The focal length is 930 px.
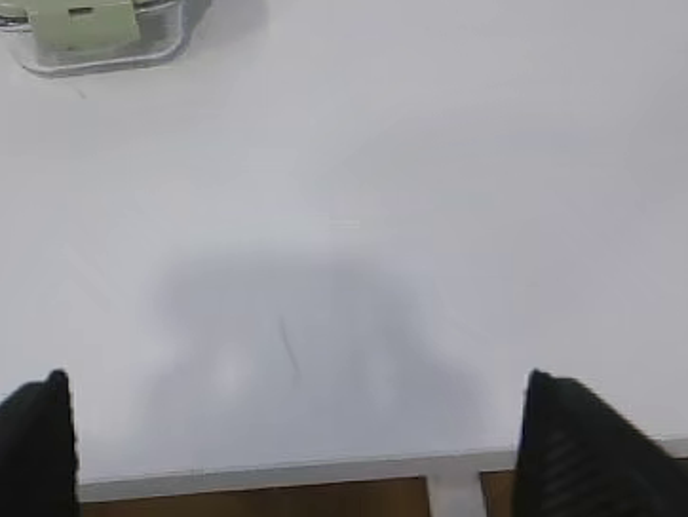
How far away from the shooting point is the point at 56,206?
400mm

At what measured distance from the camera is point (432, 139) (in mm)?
421

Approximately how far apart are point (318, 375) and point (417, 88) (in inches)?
6.34

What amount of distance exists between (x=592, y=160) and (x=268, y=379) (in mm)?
174

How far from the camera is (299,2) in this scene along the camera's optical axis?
1.581ft

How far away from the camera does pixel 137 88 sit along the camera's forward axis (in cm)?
44.5

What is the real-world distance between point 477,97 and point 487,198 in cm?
6.1

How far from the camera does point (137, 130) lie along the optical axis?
42.7cm

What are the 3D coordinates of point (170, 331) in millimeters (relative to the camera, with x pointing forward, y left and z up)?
(362, 68, -29)

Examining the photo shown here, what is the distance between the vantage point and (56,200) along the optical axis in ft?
1.319

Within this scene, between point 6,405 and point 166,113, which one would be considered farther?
point 166,113

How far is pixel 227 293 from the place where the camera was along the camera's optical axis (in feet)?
1.222

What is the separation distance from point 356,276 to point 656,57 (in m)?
0.192

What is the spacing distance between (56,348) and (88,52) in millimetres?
149

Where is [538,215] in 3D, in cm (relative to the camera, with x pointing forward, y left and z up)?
(39.5, -8.1, 1.8)

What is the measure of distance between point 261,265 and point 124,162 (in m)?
0.087

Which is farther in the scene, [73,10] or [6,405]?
[73,10]

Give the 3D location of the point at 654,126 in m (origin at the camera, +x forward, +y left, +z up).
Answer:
(0.424, -0.138, 0.059)

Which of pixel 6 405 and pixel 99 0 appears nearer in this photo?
pixel 6 405

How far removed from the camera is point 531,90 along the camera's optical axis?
440 millimetres

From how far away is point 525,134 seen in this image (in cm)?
42.2
